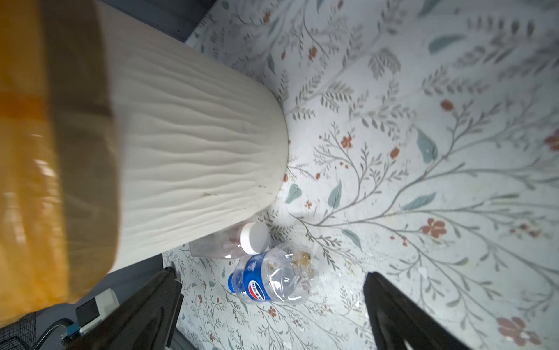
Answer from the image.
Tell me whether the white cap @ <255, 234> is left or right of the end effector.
Looks like left.
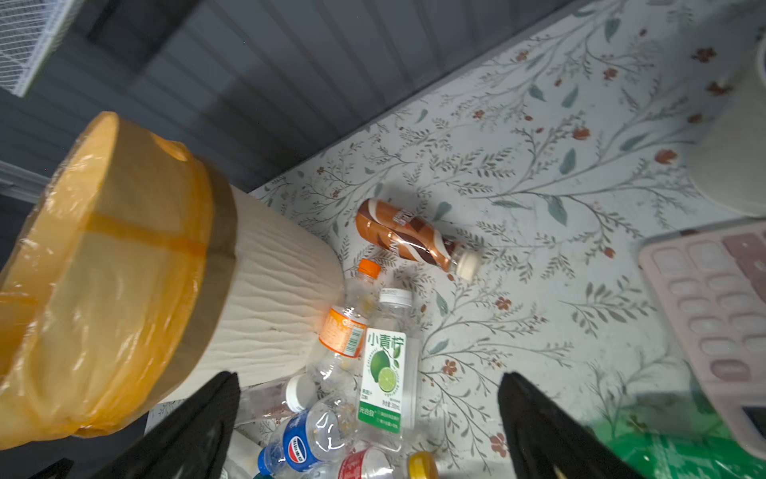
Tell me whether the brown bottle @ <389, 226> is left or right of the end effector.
Looks like right.
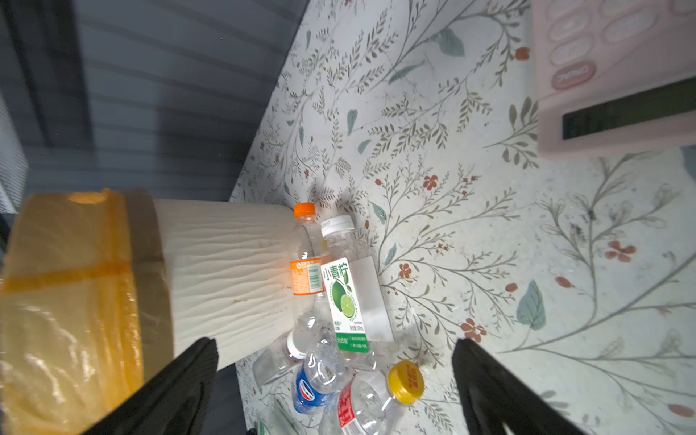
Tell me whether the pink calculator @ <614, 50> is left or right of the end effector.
Looks like right.
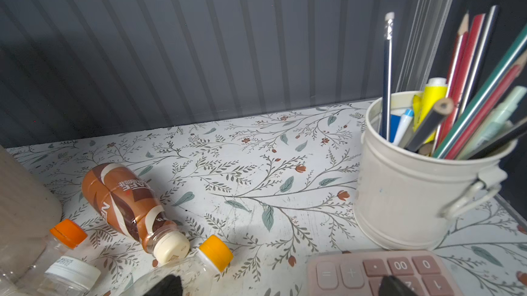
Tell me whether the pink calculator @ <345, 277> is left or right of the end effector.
Looks like right.
